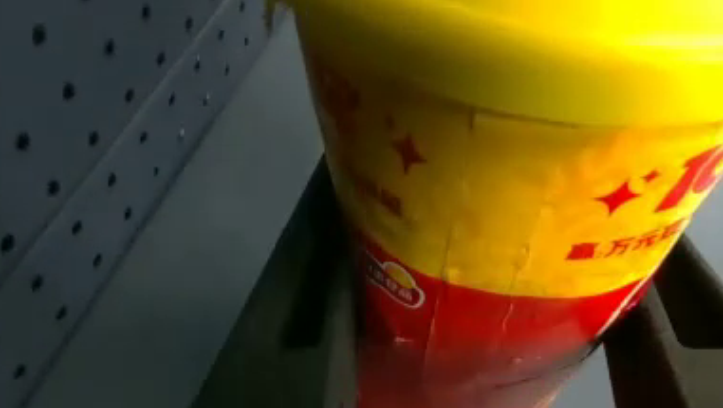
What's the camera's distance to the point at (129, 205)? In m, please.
It's 0.30 metres away.

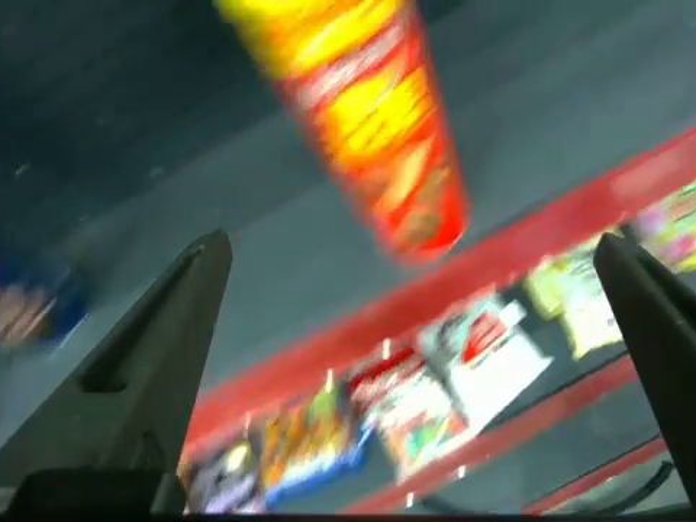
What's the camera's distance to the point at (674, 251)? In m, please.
It's 0.62 metres away.

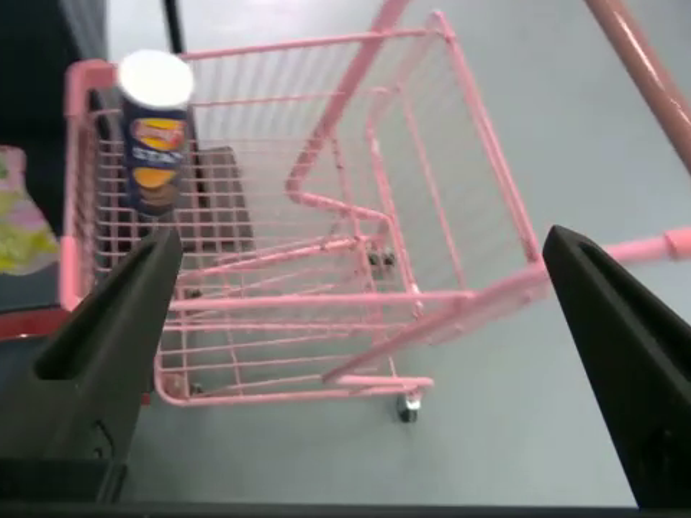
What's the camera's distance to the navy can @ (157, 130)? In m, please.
It's 0.46 metres away.

